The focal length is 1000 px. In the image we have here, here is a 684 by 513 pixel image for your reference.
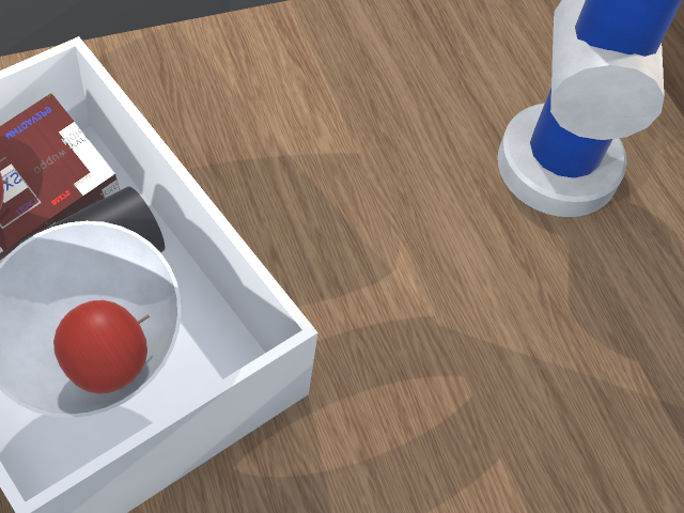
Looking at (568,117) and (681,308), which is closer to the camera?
(568,117)

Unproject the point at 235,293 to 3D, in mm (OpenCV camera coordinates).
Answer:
(-96, 33, 900)

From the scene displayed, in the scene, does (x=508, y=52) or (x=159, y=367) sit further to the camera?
(x=508, y=52)

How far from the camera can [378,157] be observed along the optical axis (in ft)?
3.444

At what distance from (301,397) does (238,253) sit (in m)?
0.149

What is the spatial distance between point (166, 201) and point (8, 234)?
146 mm

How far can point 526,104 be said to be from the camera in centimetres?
110.8

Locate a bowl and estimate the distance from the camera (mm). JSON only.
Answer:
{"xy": [65, 283], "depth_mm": 834}

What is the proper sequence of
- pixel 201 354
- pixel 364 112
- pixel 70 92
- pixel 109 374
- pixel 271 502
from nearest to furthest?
pixel 109 374 < pixel 271 502 < pixel 201 354 < pixel 70 92 < pixel 364 112

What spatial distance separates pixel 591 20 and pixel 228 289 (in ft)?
1.307

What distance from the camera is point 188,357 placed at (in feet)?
2.970

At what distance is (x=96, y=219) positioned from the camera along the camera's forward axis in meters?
0.856

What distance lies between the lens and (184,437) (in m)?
0.784

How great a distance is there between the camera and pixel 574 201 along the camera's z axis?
1003 millimetres

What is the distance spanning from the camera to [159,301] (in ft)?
2.676

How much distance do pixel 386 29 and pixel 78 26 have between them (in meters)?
0.450

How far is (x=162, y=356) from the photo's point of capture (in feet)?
2.573

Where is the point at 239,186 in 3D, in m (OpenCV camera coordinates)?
(-0.104, -0.071, 1.014)
